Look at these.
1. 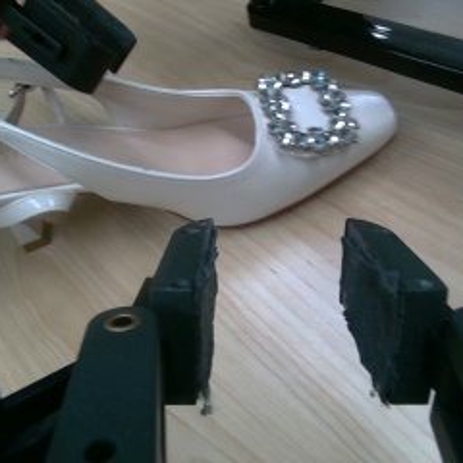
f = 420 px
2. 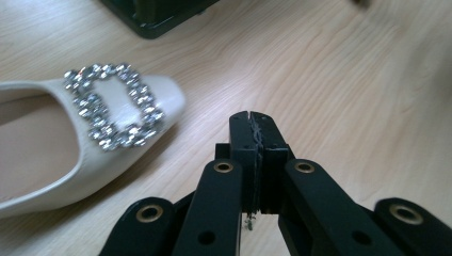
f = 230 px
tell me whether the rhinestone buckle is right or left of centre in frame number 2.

left

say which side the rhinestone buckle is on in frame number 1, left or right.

right

